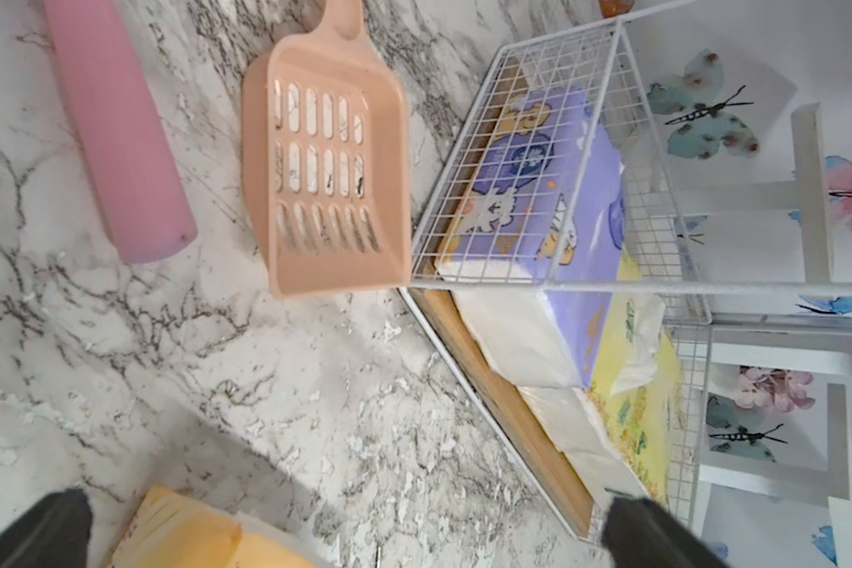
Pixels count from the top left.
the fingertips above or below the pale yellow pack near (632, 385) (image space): below
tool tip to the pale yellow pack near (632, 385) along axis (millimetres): 203
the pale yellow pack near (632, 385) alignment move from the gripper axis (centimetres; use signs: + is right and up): 17.5, -16.5
